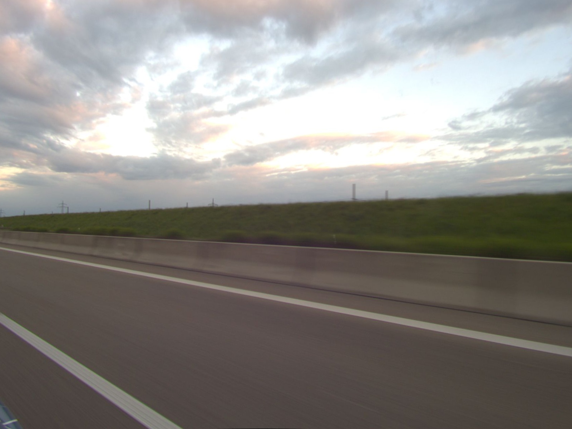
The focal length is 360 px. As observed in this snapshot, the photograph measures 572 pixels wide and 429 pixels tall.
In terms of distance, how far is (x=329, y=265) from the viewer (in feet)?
24.1

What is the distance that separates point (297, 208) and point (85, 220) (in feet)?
179

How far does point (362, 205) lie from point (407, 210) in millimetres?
4902

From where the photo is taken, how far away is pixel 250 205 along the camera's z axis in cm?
4685

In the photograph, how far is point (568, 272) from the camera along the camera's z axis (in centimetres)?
510

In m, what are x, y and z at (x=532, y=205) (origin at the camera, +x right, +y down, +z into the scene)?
(17.58, -0.62, 26.74)

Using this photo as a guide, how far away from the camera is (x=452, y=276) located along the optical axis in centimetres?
596

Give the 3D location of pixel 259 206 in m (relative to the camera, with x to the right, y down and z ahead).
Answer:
(-3.37, -0.98, 44.72)

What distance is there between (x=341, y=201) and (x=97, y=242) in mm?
27627

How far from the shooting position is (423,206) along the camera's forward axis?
31861mm

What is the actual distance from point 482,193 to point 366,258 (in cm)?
2750

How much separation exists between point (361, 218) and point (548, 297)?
1117 inches

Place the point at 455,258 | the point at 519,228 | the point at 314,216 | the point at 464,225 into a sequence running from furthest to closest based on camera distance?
1. the point at 314,216
2. the point at 464,225
3. the point at 519,228
4. the point at 455,258

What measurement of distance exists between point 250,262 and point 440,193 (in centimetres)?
2795

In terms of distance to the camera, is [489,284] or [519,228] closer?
[489,284]

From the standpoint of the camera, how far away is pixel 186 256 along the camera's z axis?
10.3 metres

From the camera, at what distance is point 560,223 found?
24.2m

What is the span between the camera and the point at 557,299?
514 centimetres

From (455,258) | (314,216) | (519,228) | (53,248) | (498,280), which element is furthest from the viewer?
(314,216)

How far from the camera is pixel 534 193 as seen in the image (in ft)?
91.6

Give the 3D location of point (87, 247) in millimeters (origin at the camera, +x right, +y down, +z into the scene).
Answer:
(-8340, 1370, 14504)

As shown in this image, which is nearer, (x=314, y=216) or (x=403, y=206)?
(x=403, y=206)

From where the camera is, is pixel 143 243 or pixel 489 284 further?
pixel 143 243
